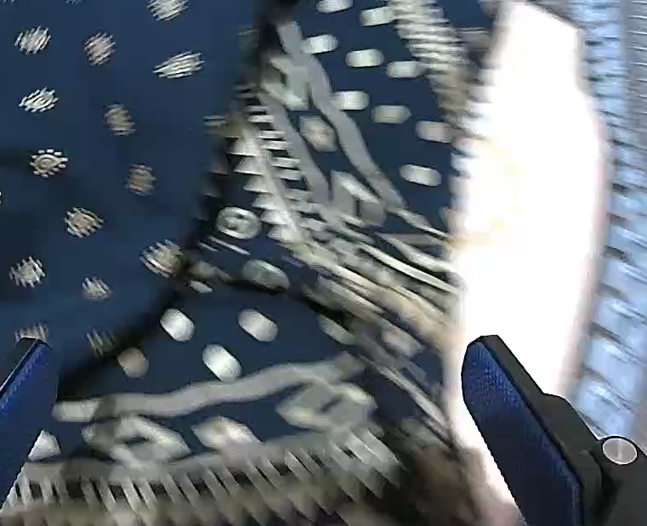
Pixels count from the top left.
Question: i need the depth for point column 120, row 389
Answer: About 146 mm.

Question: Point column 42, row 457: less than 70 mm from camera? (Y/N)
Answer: N.

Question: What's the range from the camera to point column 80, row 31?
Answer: About 152 mm.

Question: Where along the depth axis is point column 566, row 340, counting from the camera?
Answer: About 168 mm.

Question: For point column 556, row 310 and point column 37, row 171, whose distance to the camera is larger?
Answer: Point column 556, row 310.

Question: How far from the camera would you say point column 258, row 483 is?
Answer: About 140 mm.

